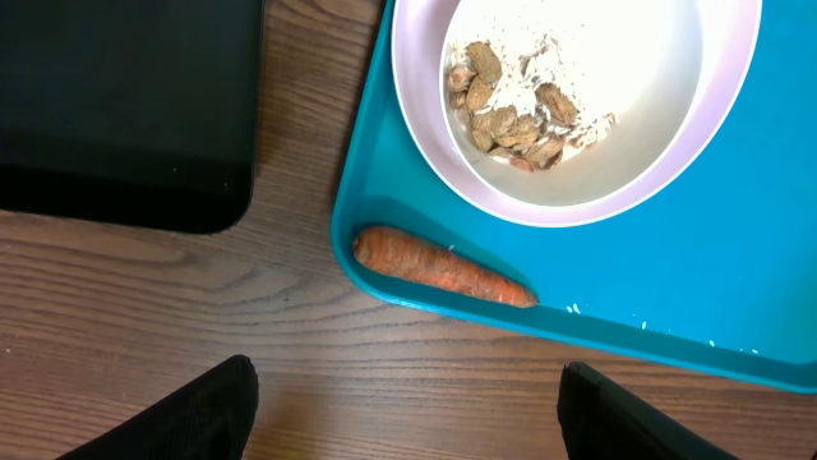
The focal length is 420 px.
Query: am i left of the teal tray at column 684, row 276
Result: yes
Query: Quick one: fingertip distance to the carrot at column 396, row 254?
Result: approx. 13.4 centimetres
Query: Give the along-axis distance from the fingertip plane to the teal tray.
Result: approx. 17.1 centimetres
